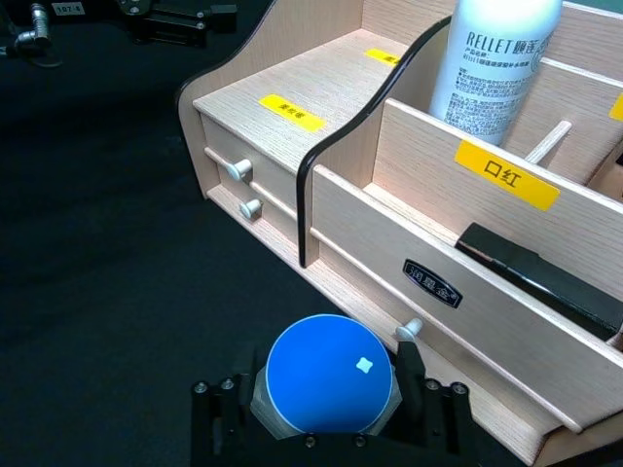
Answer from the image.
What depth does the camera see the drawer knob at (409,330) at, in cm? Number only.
20.7

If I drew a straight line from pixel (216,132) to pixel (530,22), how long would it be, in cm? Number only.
18.1

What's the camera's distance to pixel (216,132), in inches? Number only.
10.0

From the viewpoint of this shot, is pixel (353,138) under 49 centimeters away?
yep

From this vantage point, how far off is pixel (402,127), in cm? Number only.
21.1

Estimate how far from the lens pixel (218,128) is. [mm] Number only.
248

